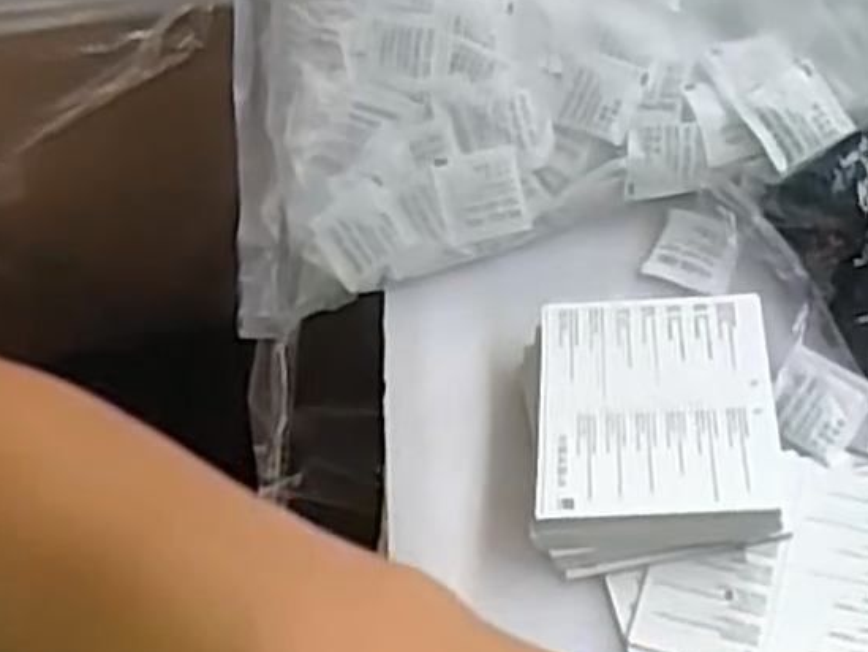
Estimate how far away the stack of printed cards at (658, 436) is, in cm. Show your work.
Endpoints: (651, 299), (651, 562)
True size ≈ 10.5 cm
Size in pixels = 562 − 299 = 263 px
Focal length ≈ 1180 px
Depth = focal length × true size ÷ size in pixels = 1180 × 10.5 ÷ 263 = 47.1 cm
